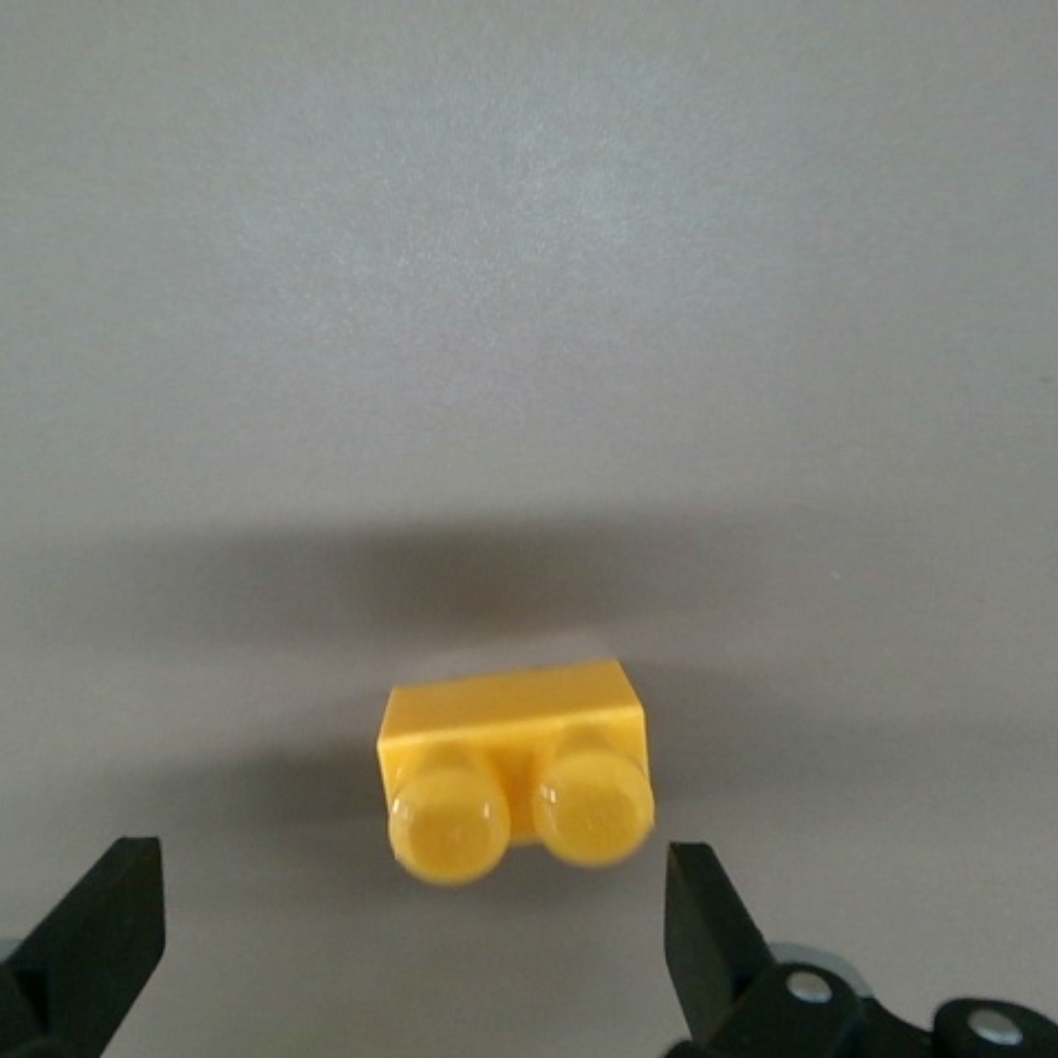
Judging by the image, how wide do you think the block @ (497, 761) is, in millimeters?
42 millimeters
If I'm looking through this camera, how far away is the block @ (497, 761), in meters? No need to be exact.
0.20 meters
